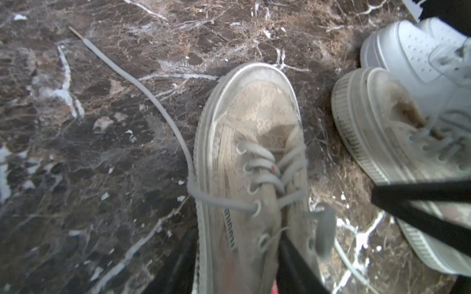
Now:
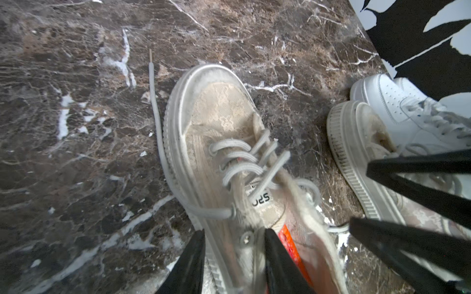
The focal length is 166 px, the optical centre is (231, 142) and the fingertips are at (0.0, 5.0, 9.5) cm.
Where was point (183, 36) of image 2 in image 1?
[135, 35]
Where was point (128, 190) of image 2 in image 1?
[93, 243]
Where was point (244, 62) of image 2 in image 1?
[218, 48]
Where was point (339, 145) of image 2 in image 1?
[348, 129]
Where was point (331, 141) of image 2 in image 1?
[338, 125]
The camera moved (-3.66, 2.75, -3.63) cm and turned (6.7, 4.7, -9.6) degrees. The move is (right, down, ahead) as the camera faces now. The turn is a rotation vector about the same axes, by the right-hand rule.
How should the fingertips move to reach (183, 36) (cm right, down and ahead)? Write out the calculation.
In image 1: (135, 35)
Lens distortion: small
With the camera's turn undone = (135, 35) rotated by (-6.7, -4.7, 9.6) degrees = (141, 42)
Parallax in x = 141 - 183 = -42 px
Pixels from centre = 141 - 231 = -90 px
Depth = (focal length · move right - pixels from centre · move ahead) / parallax = (166 · (-3.66) - (-90) · (-3.63)) / (-42) = (-607.56 - 326.7) / (-42) = -934.26 / (-42) = 22.2 cm
Right of the camera ≈ -6.4 cm
Down from the camera ≈ -13.3 cm
Offset = (right, down, depth) - fingertips = (-6.4, -13.3, 22.2) - (0.0, 5.0, 9.5) = (-6.4, -18.3, 12.7) cm
Would the fingertips close on that exact spot? no
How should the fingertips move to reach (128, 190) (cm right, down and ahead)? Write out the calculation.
In image 1: (93, 243)
Lens distortion: small
With the camera's turn undone = (93, 243) rotated by (-6.7, -4.7, 9.6) degrees = (36, 251)
Parallax in x = 36 - 128 = -92 px
Pixels from centre = 36 - 231 = -195 px
Depth = (focal length · move right - pixels from centre · move ahead) / parallax = (166 · (-3.66) - (-195) · (-3.63)) / (-92) = (-607.56 - 707.85) / (-92) = -1315.41 / (-92) = 14.3 cm
Right of the camera ≈ -8.8 cm
Down from the camera ≈ 3.9 cm
Offset = (right, down, depth) - fingertips = (-8.8, 3.9, 14.3) - (0.0, 5.0, 9.5) = (-8.8, -1.1, 4.8) cm
Would the fingertips close on that exact spot? no
